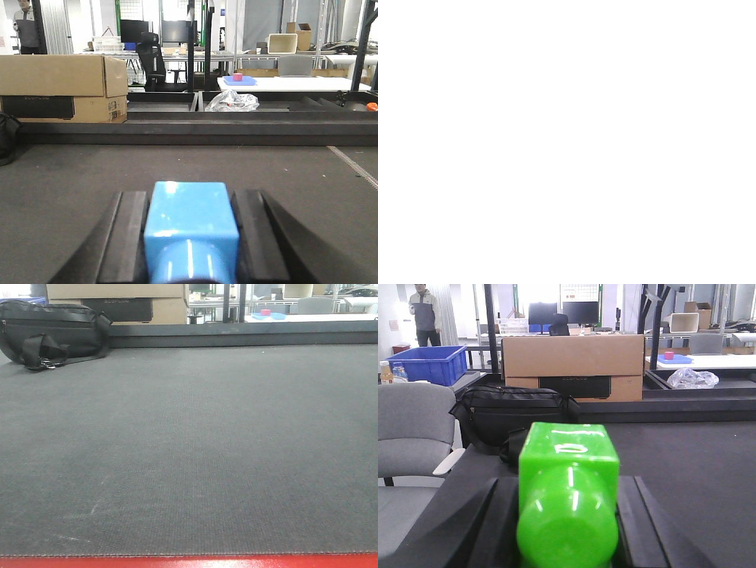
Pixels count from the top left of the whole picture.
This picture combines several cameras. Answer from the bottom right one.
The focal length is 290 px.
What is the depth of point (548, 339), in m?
0.922
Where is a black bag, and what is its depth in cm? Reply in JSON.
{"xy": [511, 417], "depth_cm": 80.7}
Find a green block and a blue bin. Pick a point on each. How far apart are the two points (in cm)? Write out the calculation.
Green block: pixel (568, 526), depth ≈ 7.5 cm
Blue bin: pixel (428, 364), depth ≈ 148.5 cm
Difference in the image plane ≈ 73.1 cm
Depth difference = 148.5 - 7.5 = 141.0 cm
Straight-line distance = sqrt(difference in the image plane^2 + depth difference^2) = sqrt(73.1^2 + 141.0^2) = 158.8 cm
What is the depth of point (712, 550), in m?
0.458
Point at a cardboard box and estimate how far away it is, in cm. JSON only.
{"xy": [573, 357], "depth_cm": 92.6}
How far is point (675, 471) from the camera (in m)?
0.682
